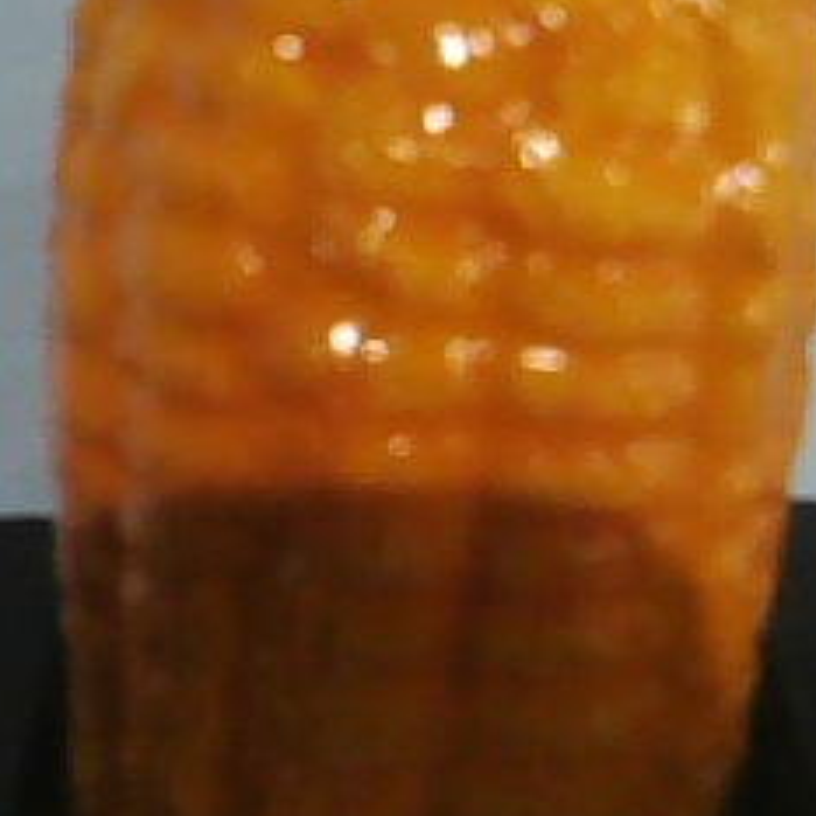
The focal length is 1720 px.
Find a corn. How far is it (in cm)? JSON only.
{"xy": [439, 215], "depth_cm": 8.0}
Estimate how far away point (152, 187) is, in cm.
8.4
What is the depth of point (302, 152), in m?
0.081
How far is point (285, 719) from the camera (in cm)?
8.5
